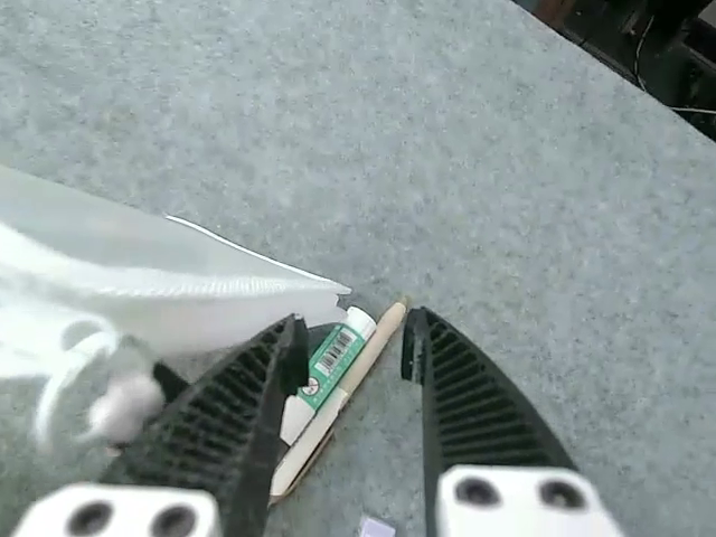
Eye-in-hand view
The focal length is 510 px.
I'd like the distance from the camera to the green label seen at <326, 363>. Report lengths in cm. Leave out the unit. 27.7
If you stretched a string from the green label seen at <326, 363> straight to the wooden pencil seen at <356, 363>, how long would it be, in cm? Leave out the unit. 1.8
camera to the wooden pencil seen at <356, 363> longer than camera to the spot at <508, 176>? Answer yes or no. no
depth check: the spot at <620, 225> beyond the spot at <215, 451>? Answer yes or no. yes
please estimate depth for the spot at <257, 125>
Report lengths in cm. Leave out the unit. 33.1
Which is closer to where the photo was taken from, the spot at <188, 332> or the spot at <669, 218>? spot at <188, 332>
